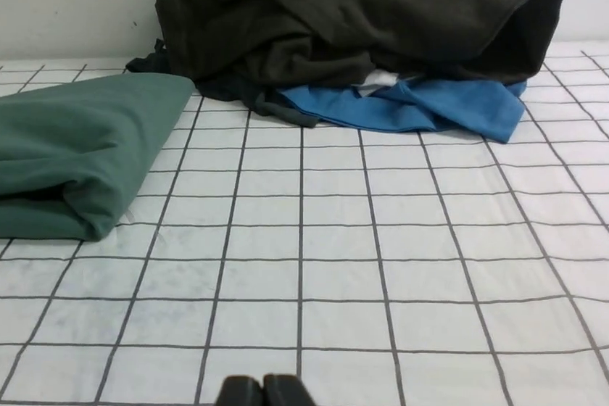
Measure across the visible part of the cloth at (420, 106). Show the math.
Real span ≈ 19.5 cm
Edge pixels: (287, 98), (522, 113)
Span in the image = √((522 - 287)² + (113 - 98)²) = 235 px
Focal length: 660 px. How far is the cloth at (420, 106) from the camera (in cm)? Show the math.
Distance from the camera = focal length · real span / span in the image = 660 · 19.5 / 235 = 54.8 cm
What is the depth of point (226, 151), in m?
0.539
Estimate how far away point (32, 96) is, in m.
0.531
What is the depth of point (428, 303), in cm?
36.3
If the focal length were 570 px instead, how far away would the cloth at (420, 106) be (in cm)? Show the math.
Distance from the camera = focal length · real span / span in the image = 570 · 19.5 / 235 = 47.3 cm
